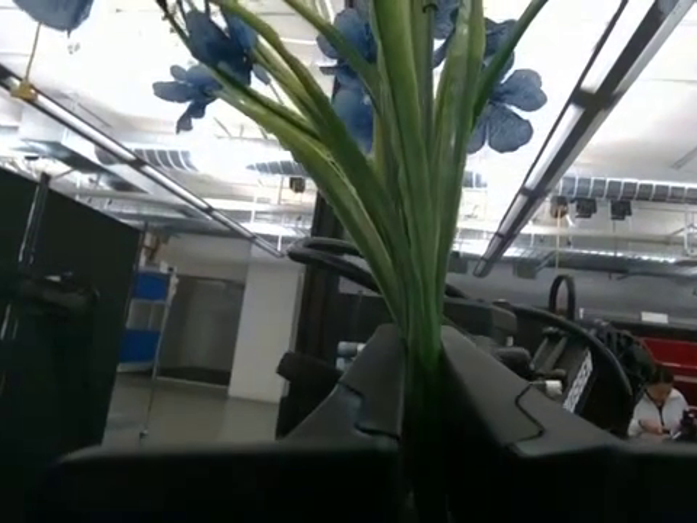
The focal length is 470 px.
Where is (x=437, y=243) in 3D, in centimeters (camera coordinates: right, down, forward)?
(1.8, -0.4, 9.3)

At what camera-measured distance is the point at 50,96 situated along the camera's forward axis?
138.71 inches

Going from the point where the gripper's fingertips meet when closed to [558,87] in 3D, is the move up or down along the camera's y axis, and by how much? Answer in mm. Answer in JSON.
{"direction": "up", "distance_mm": 1002}

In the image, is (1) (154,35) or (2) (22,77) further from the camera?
(2) (22,77)

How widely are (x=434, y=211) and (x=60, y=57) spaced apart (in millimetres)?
3899

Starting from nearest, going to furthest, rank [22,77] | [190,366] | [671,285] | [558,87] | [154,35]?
1. [558,87]
2. [154,35]
3. [22,77]
4. [671,285]
5. [190,366]

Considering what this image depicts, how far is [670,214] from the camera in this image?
415.7 cm

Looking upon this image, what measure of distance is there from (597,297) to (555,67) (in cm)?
262.7

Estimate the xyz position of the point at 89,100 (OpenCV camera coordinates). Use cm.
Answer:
(-193.8, -120.3, 360.9)

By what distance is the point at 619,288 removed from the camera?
170.47 inches

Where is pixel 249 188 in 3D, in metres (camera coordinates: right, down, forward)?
(-0.999, -0.742, 4.821)

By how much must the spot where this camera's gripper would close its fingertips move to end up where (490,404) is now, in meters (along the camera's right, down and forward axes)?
(0.004, 0.002, -0.041)

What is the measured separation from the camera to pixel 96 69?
3.268m

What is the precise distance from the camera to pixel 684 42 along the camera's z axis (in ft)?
8.358

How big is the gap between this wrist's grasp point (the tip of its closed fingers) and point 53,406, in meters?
2.726

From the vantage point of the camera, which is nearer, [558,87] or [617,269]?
[558,87]

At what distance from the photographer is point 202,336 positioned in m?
5.217

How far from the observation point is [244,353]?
17.377ft

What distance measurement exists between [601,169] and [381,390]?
14.282 ft

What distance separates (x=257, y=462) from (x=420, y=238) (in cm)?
6.5

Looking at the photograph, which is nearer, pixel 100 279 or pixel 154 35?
pixel 100 279

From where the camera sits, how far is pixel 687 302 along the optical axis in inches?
162.93

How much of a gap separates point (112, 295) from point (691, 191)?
4277 millimetres

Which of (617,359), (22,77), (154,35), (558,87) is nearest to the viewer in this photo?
(617,359)

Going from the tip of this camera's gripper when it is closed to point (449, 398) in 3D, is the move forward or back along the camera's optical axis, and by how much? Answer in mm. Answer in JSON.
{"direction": "back", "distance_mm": 29}

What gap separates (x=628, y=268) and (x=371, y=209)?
5020mm

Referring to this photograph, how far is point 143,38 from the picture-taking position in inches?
116.36
